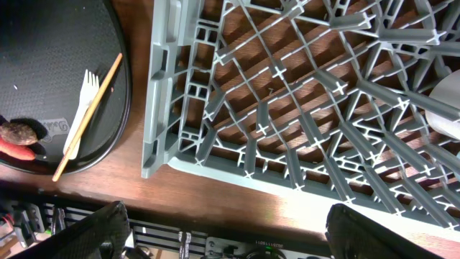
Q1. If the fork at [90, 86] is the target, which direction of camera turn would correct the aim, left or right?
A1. left

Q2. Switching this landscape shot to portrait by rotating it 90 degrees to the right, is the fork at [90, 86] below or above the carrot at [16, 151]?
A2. below

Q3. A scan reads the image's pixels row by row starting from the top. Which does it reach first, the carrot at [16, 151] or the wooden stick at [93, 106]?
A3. the wooden stick

